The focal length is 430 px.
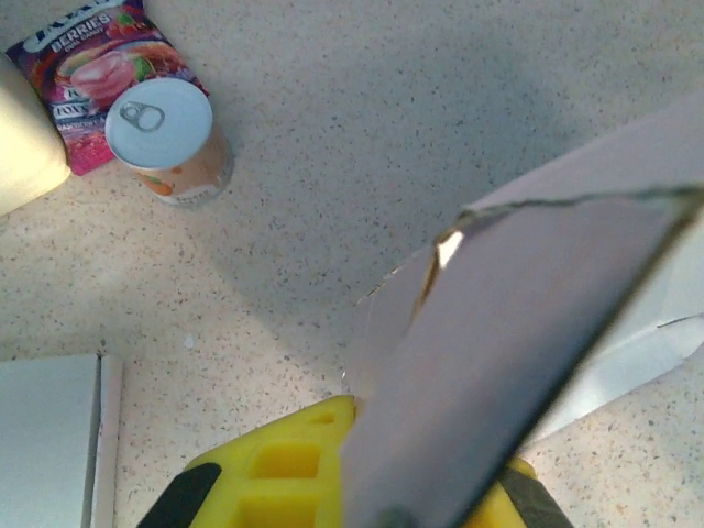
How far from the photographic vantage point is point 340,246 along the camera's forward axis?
33.5 centimetres

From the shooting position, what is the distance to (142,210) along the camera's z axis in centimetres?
34.6

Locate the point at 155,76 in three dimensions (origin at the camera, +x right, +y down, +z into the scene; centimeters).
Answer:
(-16.2, -15.4, 34.9)

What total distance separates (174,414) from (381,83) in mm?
319

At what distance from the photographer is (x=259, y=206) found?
0.346m

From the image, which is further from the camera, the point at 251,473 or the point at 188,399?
the point at 188,399

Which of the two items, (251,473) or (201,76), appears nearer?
(251,473)

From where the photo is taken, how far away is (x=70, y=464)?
259mm

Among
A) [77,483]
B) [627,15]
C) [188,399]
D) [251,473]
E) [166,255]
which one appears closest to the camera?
[251,473]

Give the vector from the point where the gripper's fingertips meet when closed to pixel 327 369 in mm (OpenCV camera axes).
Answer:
(-19, 41, 212)

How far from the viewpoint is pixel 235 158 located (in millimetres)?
361

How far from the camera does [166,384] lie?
0.303 m

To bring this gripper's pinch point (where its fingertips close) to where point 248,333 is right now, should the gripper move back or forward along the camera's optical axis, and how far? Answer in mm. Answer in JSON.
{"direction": "forward", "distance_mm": 221}

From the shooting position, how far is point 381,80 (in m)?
0.386

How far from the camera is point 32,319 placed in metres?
0.318

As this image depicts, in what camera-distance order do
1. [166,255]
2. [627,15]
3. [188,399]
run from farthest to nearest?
1. [627,15]
2. [166,255]
3. [188,399]

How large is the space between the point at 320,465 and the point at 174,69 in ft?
1.237

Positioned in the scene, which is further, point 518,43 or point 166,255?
point 518,43

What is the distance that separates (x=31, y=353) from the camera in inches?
12.19

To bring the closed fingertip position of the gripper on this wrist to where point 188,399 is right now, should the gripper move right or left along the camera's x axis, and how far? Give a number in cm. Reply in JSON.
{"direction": "left", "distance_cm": 11.6}

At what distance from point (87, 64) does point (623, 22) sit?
0.486 meters

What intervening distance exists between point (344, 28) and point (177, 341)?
321 millimetres

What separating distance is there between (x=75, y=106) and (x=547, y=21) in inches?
16.95

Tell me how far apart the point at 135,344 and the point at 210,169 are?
0.459 ft

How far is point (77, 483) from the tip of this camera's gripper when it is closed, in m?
0.253

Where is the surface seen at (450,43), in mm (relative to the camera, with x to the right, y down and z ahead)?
(93, -207, 400)

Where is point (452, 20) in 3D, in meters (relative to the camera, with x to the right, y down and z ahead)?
(0.097, -0.234, 0.409)
